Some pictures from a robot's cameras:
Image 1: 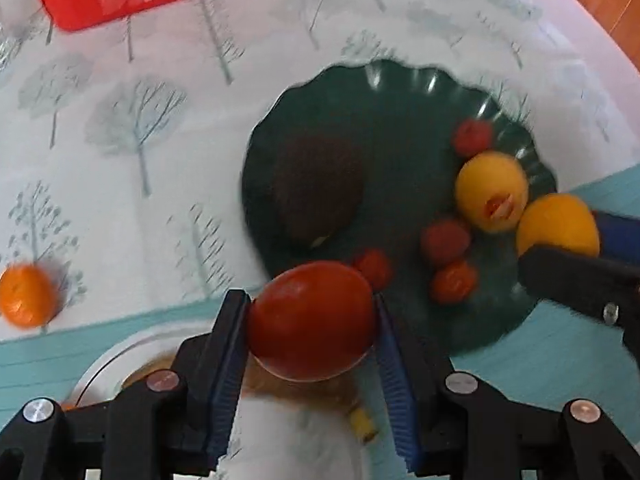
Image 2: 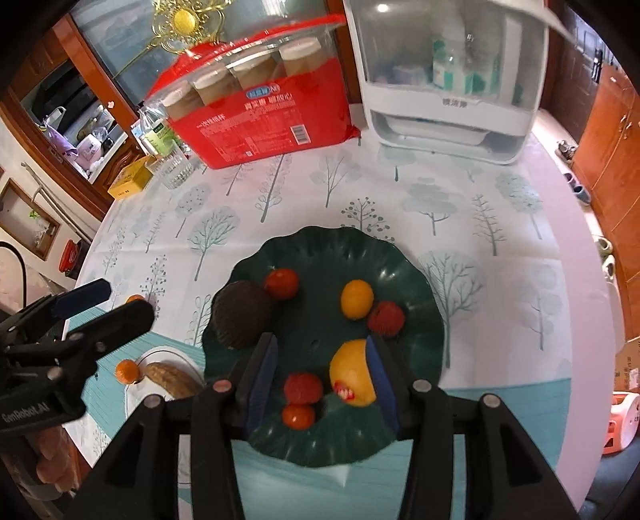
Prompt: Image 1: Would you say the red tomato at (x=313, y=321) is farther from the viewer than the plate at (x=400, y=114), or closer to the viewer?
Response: closer

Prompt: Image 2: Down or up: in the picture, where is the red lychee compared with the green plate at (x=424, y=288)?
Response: down

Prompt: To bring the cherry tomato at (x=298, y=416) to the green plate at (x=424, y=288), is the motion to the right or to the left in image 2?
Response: right

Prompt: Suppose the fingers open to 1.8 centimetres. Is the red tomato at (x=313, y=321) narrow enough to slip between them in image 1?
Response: no

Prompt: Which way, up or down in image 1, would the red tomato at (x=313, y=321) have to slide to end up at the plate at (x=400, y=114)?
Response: up

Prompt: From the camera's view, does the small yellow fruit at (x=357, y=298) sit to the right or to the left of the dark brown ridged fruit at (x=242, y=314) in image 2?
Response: right

